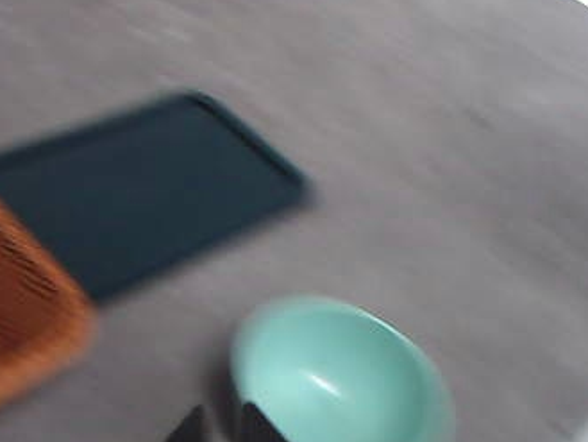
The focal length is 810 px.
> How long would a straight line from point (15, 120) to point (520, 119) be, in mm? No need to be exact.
504 millimeters
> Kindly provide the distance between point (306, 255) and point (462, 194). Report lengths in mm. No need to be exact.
183 millimeters
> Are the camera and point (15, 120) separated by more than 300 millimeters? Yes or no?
Yes
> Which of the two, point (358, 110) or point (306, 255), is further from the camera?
Point (358, 110)
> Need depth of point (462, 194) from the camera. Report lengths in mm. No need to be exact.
737 millimeters
